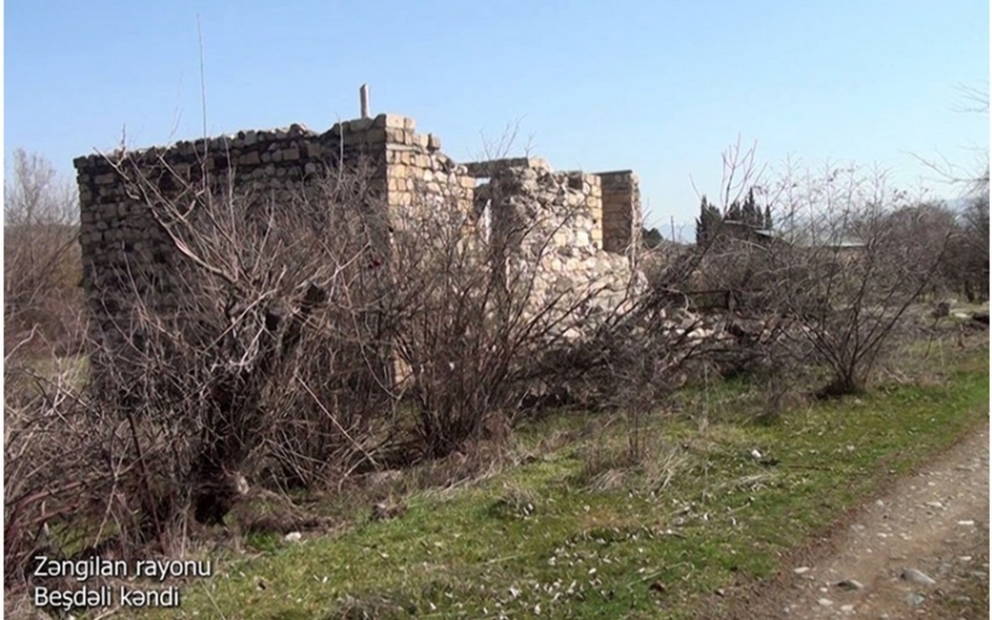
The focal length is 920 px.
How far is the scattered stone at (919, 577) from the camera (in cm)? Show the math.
Endpoints: (900, 573), (935, 582)
Actual size ≈ 18.7 cm
Apparent size = √((935 − 900)² + (582 − 573)²) = 36 px
Depth = focal length × actual size / apparent size = 920 × 18.7 / 36 = 477.9 cm
